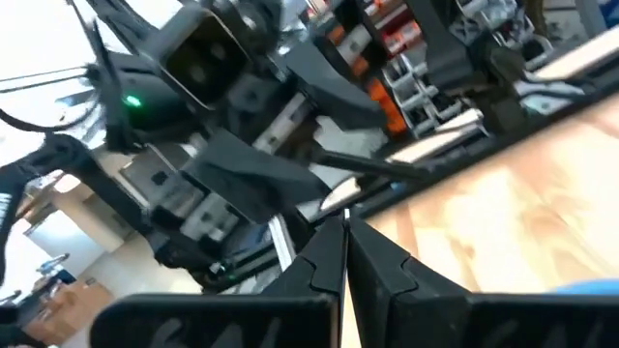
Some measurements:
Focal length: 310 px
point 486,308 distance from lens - 34 millimetres
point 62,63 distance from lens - 3056 millimetres
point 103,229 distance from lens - 5031 millimetres
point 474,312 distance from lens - 35 millimetres
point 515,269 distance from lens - 280 millimetres
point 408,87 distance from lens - 1975 millimetres
